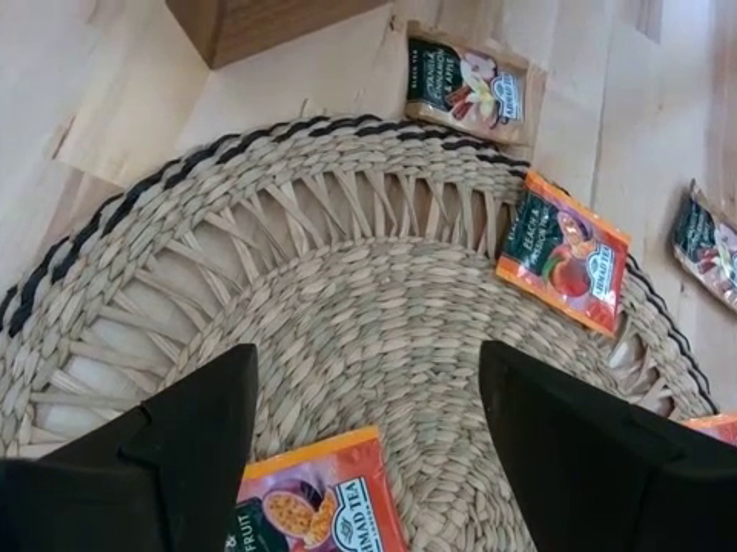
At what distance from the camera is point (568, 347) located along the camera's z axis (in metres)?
0.259

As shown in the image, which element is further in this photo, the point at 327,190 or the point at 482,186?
the point at 482,186

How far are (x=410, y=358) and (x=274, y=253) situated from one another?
7.4cm

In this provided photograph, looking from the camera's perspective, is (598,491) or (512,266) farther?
(512,266)

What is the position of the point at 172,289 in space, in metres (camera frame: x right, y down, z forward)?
(-0.075, 0.005, 0.185)

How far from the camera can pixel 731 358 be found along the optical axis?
32.0cm

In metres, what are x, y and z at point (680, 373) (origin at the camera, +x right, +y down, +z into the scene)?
(0.173, 0.054, 0.290)

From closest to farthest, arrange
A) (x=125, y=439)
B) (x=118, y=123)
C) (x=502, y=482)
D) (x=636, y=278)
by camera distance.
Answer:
(x=125, y=439) → (x=118, y=123) → (x=502, y=482) → (x=636, y=278)

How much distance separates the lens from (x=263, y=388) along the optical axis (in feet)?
0.623

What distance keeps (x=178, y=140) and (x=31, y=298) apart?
8.5 cm

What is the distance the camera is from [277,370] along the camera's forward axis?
0.194 m

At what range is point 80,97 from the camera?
0.628ft

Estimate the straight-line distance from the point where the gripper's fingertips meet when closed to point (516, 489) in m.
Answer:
0.037

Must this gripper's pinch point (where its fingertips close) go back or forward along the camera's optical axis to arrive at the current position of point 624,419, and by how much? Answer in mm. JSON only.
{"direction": "back", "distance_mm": 36}

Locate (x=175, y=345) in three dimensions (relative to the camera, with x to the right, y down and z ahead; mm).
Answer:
(-72, 26, 181)

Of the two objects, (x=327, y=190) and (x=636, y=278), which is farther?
(x=636, y=278)

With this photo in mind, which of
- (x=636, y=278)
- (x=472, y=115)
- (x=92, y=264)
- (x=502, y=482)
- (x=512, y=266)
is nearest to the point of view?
(x=92, y=264)

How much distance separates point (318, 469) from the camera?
0.613 feet

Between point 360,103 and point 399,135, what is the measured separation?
0.026 metres

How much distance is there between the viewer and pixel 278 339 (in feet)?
0.647

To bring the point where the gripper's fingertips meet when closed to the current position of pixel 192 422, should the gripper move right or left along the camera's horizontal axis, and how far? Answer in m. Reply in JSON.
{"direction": "left", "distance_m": 0.025}

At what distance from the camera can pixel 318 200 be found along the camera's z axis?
220 mm

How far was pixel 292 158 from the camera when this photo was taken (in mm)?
219

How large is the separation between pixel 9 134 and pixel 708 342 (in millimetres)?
378

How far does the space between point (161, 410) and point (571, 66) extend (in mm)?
336

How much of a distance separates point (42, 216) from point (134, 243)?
3.4 centimetres

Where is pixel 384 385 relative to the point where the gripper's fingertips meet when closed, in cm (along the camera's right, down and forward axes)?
(0.6, 2.6, 10.2)
